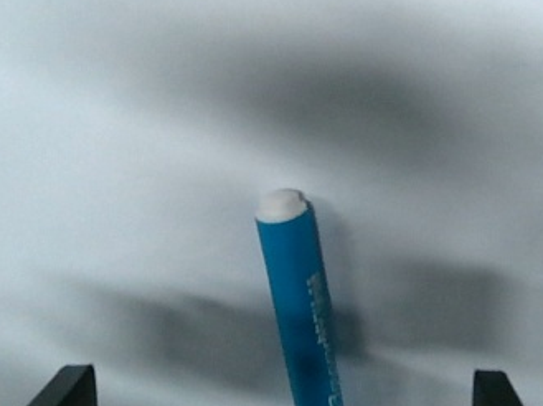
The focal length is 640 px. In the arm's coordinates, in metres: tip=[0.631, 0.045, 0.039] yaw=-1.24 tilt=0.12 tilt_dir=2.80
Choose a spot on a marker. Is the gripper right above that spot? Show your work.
Marker: at (286, 223)
Where the gripper would land: (301, 335)
Offset right in the picture ~ -0.003 m
Offset up in the picture ~ 0.035 m
Picture right, in the arm's axes = (cos(yaw), sin(yaw)) = (cos(-1.24), sin(-1.24)) = (0.325, -0.946)
Picture up, in the arm's axes = (-sin(yaw), cos(yaw)) = (0.946, 0.325)
Move = offset right * picture right + offset up * picture up = -0.003 * (0.325, -0.946) + 0.035 * (0.946, 0.325) = (0.032, 0.014) m
Target = tip + move = (0.631, 0.045) + (0.032, 0.014) = (0.663, 0.059) m
Length of the move = sqrt(0.032**2 + 0.014**2) = 0.035 m
Lined up (within 0.02 m)? 0.035 >= 0.02, so no
